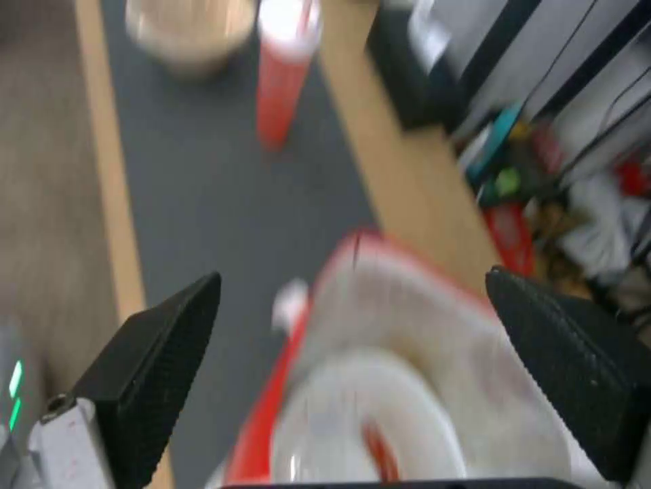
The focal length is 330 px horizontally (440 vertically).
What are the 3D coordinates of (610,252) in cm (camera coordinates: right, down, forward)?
(132.0, 1.9, 150.8)

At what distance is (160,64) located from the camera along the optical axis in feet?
1.837

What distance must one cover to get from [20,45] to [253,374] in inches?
64.66

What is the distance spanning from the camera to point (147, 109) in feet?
1.730

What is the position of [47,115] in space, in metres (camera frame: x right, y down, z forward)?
(-1.107, -0.391, 1.291)

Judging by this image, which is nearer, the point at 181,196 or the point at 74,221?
the point at 181,196

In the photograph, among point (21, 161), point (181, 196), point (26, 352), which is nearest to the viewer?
point (181, 196)

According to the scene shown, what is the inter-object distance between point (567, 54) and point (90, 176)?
1.702 meters

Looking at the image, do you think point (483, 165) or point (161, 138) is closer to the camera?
point (161, 138)

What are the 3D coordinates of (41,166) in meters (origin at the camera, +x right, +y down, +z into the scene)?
(-1.071, -0.226, 1.224)

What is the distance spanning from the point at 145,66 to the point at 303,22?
11.71 inches

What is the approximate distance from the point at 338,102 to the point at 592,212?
5.021 ft

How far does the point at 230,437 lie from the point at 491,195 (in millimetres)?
956

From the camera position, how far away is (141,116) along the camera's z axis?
521mm

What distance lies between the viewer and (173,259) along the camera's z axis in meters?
0.476

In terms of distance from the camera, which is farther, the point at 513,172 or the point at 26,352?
the point at 513,172

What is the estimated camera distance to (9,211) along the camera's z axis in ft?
3.748

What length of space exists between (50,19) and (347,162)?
1.605 meters

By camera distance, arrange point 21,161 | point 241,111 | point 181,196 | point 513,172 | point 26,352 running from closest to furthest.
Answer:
point 181,196 < point 241,111 < point 26,352 < point 513,172 < point 21,161

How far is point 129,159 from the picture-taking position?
49.8 cm

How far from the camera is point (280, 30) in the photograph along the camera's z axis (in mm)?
437

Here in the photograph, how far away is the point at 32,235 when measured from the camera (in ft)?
3.762

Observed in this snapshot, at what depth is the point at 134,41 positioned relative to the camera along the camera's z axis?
0.557 m
